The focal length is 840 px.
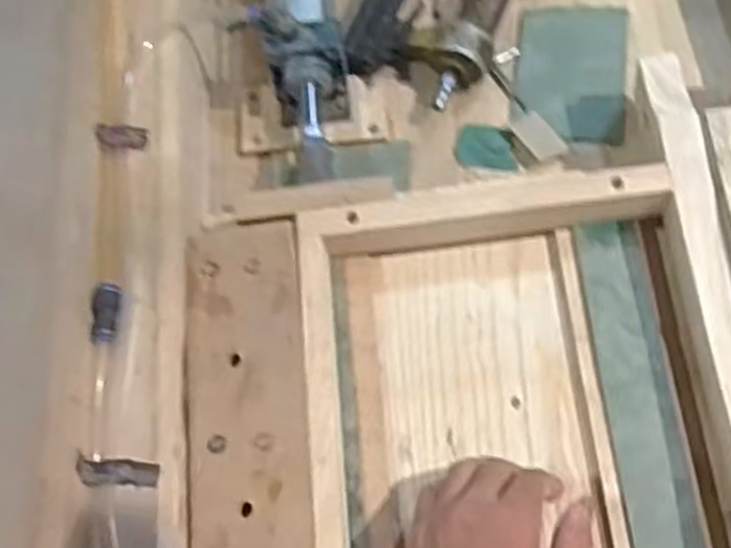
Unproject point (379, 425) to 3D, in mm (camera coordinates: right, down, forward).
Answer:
(11, 109, 601)

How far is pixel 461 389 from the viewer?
0.608 m

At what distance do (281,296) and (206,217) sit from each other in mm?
128

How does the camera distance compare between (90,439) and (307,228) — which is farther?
(307,228)

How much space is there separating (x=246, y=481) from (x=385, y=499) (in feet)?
0.326

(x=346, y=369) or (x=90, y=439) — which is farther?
(x=346, y=369)

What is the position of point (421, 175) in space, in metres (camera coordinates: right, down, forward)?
(0.047, -0.082, 0.691)

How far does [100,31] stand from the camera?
2.094 feet

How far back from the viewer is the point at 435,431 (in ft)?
1.966

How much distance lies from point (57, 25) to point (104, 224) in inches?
5.46

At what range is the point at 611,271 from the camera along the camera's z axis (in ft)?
2.021

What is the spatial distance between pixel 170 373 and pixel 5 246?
0.131 metres

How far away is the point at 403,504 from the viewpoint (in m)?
0.580

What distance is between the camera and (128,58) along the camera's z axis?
0.655m

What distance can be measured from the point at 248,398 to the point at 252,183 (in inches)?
8.39

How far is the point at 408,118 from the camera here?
713 millimetres

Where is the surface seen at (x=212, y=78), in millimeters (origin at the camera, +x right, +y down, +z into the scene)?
(-132, -170, 736)

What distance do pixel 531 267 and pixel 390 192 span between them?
12.3 cm

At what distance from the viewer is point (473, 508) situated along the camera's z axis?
485 mm

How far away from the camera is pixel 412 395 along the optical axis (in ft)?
1.996
